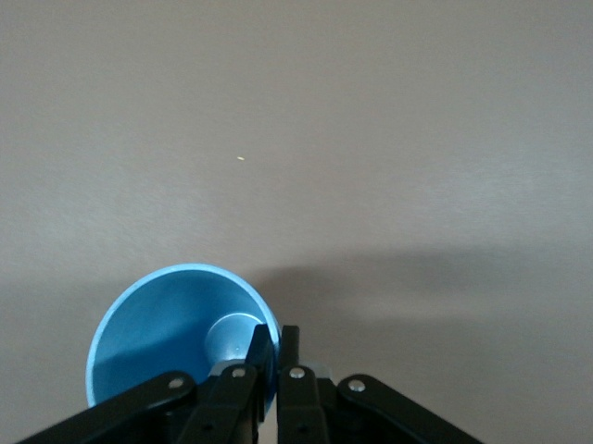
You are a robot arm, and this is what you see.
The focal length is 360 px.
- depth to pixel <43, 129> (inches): 10
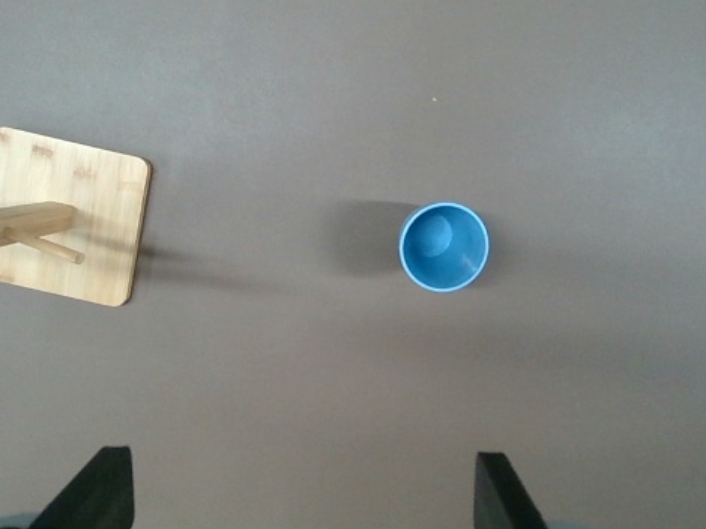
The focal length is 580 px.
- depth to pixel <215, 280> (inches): 24
